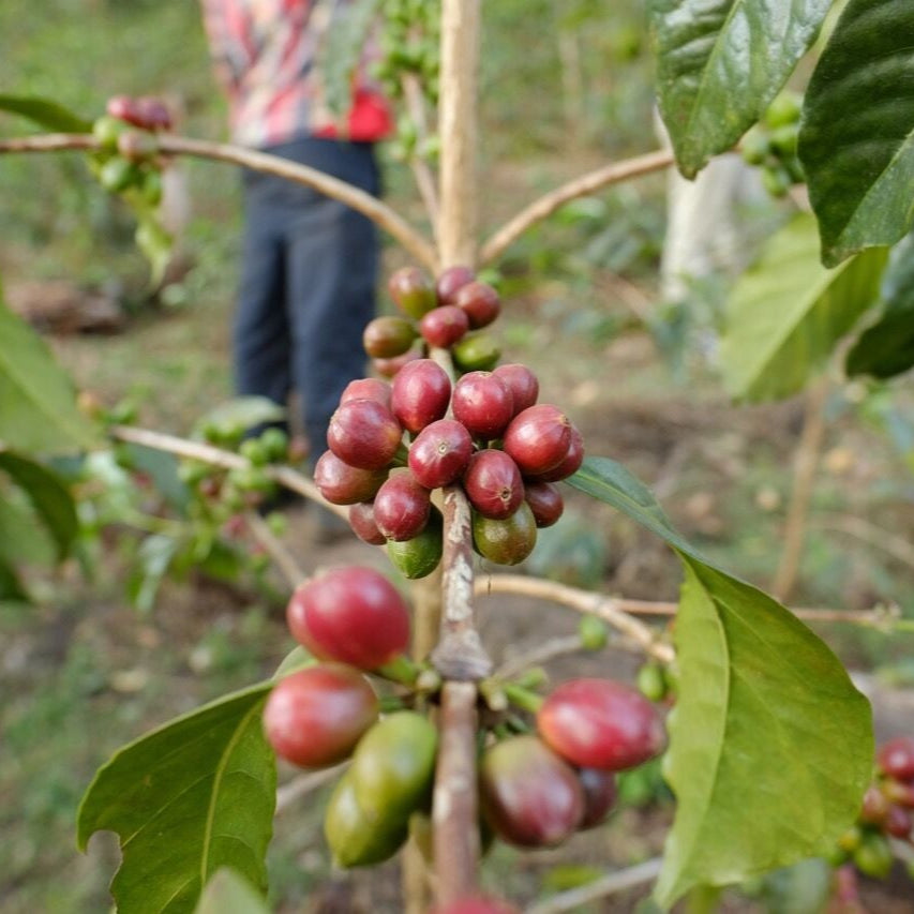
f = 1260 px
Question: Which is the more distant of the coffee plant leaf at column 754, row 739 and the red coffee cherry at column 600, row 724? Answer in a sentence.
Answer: When the coffee plant leaf at column 754, row 739 and the red coffee cherry at column 600, row 724 are compared by camera distance, the farther is the coffee plant leaf.

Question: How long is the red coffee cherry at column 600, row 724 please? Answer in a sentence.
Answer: From one end to the other, the red coffee cherry at column 600, row 724 is roughly 0.6 inches.

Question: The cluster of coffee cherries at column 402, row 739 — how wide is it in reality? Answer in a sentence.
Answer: Edge to edge, the cluster of coffee cherries at column 402, row 739 spans 1.7 inches.

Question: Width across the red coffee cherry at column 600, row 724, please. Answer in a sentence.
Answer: A grasp on the red coffee cherry at column 600, row 724 requires a jaw opening of about 0.5 inches.

